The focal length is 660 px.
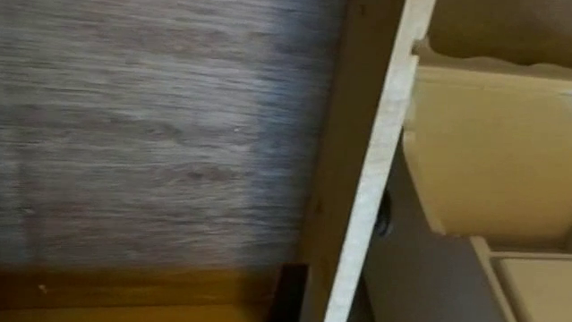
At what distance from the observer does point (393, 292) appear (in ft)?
3.23

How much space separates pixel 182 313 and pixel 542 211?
2.916ft

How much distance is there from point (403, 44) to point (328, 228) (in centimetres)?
12.9

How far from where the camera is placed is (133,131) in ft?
1.18

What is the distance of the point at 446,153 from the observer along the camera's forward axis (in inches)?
41.04

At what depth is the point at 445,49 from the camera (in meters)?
1.08

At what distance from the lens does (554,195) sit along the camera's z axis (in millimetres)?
1131

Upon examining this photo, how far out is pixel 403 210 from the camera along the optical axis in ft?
3.11

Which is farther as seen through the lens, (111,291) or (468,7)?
(468,7)

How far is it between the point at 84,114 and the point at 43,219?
7.6 centimetres

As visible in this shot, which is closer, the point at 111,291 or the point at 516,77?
the point at 111,291

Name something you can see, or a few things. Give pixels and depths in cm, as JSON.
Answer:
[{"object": "pulled-out drawer", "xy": [103, 100], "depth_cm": 34.8}]

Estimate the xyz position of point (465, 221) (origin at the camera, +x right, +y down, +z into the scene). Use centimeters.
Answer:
(32.0, 10.7, 113.7)

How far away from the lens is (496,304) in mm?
641

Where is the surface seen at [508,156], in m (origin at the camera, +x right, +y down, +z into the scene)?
(0.371, -0.009, 1.062)

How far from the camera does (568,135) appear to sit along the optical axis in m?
1.05

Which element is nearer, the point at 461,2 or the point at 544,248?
the point at 461,2

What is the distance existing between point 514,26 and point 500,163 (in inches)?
8.99
